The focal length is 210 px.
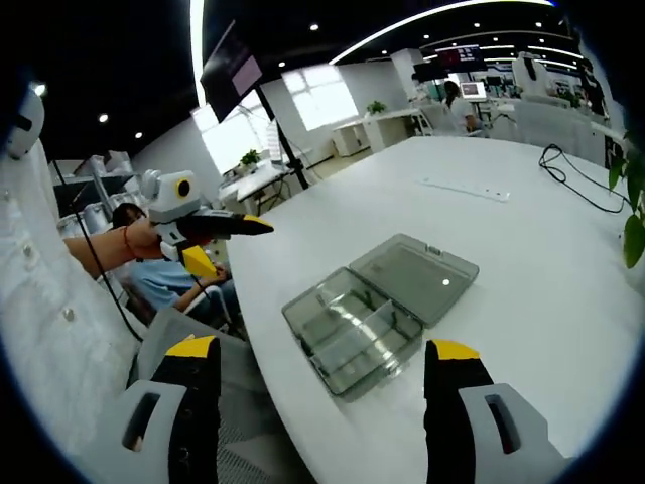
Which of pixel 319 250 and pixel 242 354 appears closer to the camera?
pixel 242 354

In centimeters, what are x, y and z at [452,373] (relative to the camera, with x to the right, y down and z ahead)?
(7.2, 7.1, 8.7)

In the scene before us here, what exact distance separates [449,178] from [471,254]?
1.084 feet

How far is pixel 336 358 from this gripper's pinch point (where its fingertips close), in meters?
0.12

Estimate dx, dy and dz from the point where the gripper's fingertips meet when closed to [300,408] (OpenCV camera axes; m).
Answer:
(-0.031, 0.134, 0.076)

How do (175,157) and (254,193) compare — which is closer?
(254,193)

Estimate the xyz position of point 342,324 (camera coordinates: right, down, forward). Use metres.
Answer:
(0.027, 0.111, 0.290)

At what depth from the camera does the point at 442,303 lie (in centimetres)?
22.2

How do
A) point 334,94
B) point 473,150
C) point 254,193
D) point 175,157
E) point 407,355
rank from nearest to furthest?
point 407,355 < point 473,150 < point 254,193 < point 175,157 < point 334,94

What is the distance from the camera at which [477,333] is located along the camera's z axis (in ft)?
0.63

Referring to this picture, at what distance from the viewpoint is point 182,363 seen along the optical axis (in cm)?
10.0

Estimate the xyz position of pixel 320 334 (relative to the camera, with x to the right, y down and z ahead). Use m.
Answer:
(-0.003, 0.126, 0.289)

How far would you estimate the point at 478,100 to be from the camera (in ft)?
5.09

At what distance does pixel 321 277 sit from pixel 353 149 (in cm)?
490.1

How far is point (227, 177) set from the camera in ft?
11.85

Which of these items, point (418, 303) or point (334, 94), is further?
point (334, 94)

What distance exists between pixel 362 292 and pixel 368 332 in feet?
0.25

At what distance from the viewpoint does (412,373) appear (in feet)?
0.63

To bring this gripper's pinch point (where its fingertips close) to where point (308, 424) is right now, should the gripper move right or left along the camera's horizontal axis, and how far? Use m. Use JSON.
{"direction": "left", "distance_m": 0.021}

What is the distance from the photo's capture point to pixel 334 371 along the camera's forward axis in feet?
0.76

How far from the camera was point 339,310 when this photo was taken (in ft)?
1.03

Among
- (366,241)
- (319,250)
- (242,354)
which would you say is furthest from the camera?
(319,250)

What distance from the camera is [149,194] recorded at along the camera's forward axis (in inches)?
8.30

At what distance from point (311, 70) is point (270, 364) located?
6.12 m

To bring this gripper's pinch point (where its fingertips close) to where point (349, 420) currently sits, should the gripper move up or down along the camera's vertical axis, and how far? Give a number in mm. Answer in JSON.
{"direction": "down", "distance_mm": 127}

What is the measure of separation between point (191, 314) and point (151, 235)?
0.82 metres

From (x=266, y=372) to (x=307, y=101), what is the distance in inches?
223.36
